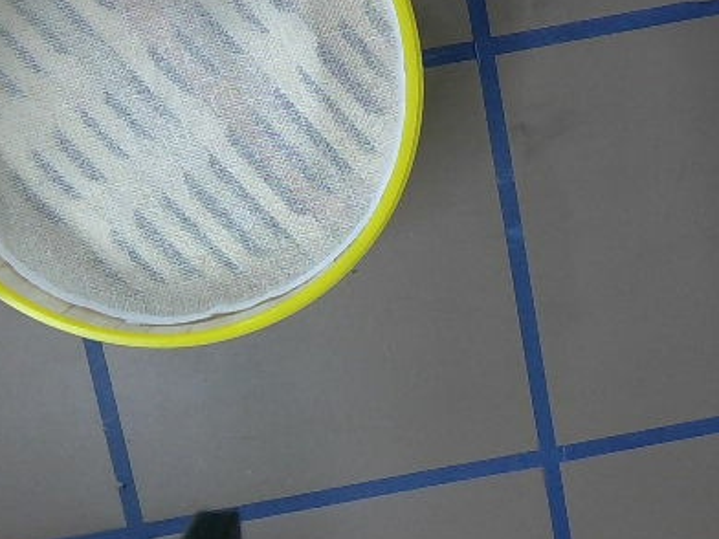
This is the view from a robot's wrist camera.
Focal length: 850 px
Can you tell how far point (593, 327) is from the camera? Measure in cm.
Depth: 48.1cm.
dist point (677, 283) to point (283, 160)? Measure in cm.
About 23.6cm.
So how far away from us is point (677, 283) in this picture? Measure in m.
Roughly 0.473m.
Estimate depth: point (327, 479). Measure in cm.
Estimated at 50.8cm.
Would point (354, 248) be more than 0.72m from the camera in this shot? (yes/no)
No
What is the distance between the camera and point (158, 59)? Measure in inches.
Point (158, 59) sits about 15.6in away.
